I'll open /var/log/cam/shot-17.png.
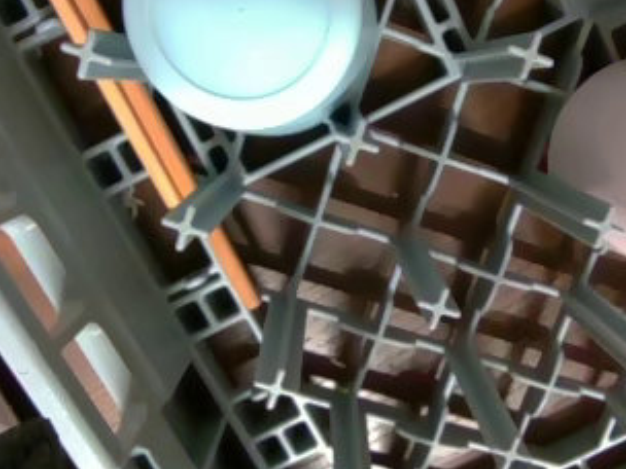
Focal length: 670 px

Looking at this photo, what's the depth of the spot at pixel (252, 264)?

From the viewpoint of this photo, the spot at pixel (252, 264) is 27.7 centimeters away.

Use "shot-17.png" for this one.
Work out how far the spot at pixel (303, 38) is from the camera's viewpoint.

The distance between the lens and the spot at pixel (303, 38) is 15.9 centimeters.

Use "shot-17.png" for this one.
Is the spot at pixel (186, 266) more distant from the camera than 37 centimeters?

No

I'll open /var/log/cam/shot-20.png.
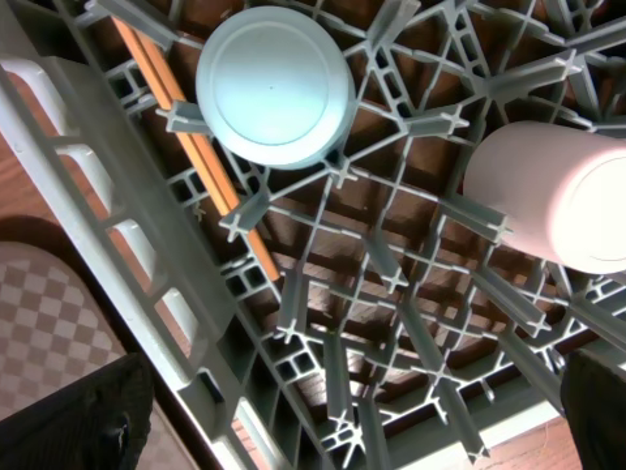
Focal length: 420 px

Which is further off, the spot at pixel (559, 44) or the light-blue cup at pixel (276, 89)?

Of the spot at pixel (559, 44) and the light-blue cup at pixel (276, 89), the one with the larger depth is the spot at pixel (559, 44).

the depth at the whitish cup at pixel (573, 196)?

From where the picture was taken, the whitish cup at pixel (573, 196) is about 16.3 centimeters away.

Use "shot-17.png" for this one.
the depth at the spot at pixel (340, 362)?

Seen from the camera, the spot at pixel (340, 362) lies at a depth of 29.1 centimeters.

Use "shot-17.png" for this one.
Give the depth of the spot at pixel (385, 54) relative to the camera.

Looking through the camera, the spot at pixel (385, 54) is about 25.5 centimeters away.

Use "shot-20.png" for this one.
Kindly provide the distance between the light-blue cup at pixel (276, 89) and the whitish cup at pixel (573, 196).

The estimated distance from the whitish cup at pixel (573, 196) to the light-blue cup at pixel (276, 89) is 12.5 centimeters.

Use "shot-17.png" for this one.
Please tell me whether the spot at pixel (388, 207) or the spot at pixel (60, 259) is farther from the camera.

Comparing how far the spot at pixel (388, 207) and the spot at pixel (60, 259) are from the camera, the farther is the spot at pixel (388, 207).

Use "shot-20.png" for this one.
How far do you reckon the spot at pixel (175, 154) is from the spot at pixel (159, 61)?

The spot at pixel (175, 154) and the spot at pixel (159, 61) are 5.4 centimeters apart.

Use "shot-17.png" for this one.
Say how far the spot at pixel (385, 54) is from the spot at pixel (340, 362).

A string stretched from the spot at pixel (385, 54) to the spot at pixel (340, 362) would measure 13.1 centimeters.

